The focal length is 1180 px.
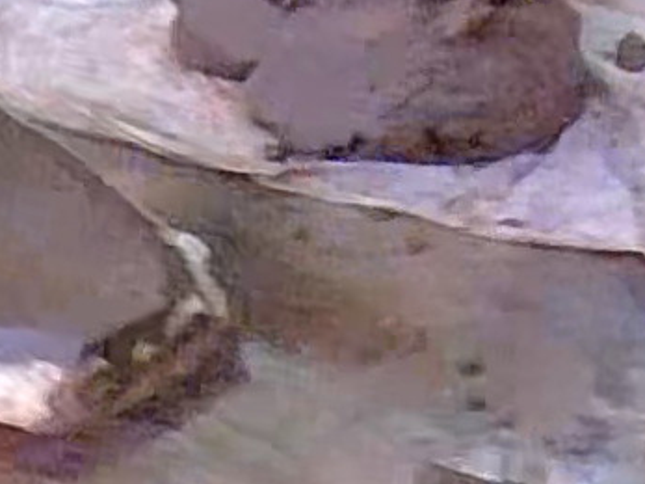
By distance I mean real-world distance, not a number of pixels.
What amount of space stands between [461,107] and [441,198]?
83 mm

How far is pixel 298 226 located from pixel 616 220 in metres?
0.239

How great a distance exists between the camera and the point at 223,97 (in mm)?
1031

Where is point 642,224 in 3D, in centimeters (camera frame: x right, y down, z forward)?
(24.0, -1.4, 87.7)

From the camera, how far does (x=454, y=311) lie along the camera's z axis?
2.665ft

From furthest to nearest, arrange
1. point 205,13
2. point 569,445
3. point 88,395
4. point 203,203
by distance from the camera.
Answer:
point 205,13, point 203,203, point 569,445, point 88,395

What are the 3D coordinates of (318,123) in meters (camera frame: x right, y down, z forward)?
(-0.003, -0.096, 0.953)

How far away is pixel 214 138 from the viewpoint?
38.71 inches

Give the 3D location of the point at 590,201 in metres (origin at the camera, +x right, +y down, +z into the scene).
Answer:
(0.206, -0.031, 0.900)

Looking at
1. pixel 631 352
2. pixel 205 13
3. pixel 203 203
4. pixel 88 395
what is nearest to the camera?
pixel 88 395

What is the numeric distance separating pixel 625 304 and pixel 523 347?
0.085 metres

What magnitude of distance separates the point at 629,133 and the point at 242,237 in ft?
1.126

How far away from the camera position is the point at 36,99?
1018 millimetres

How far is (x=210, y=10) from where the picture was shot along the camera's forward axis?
43.26 inches

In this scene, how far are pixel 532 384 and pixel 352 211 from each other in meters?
0.219

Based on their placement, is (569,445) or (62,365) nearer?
(62,365)

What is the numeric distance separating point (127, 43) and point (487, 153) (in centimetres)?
40.6

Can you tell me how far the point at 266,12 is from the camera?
1.042 meters

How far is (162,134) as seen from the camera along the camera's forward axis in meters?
0.992

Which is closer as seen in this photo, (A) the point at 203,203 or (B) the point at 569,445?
(B) the point at 569,445

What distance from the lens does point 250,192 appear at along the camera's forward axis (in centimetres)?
92.5

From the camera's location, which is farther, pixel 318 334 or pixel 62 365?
pixel 318 334

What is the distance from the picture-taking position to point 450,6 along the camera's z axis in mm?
935
